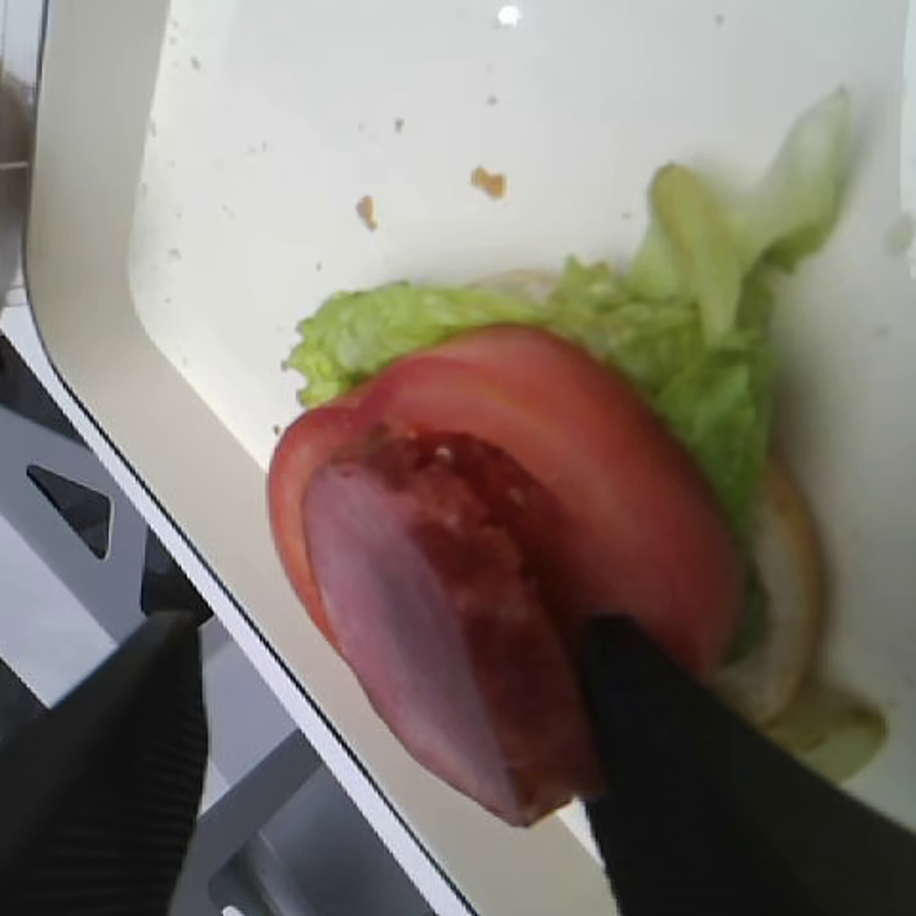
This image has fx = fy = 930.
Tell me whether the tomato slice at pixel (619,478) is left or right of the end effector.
right
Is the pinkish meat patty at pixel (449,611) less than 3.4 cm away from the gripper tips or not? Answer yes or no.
yes
